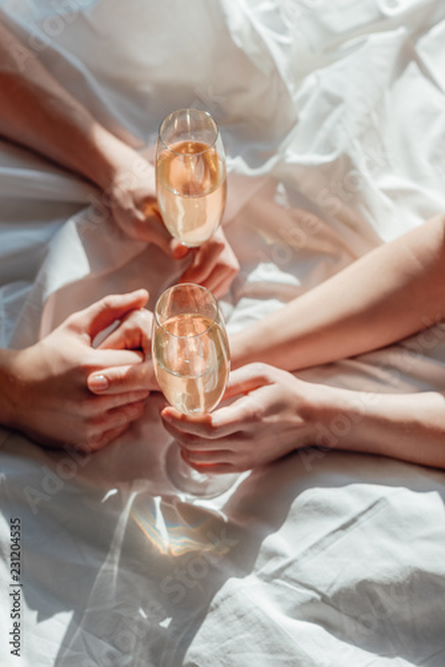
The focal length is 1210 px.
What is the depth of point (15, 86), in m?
1.209
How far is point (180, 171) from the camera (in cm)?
108.7
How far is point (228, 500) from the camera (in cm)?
109.0
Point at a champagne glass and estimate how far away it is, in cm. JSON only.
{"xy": [192, 371], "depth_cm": 99.2}
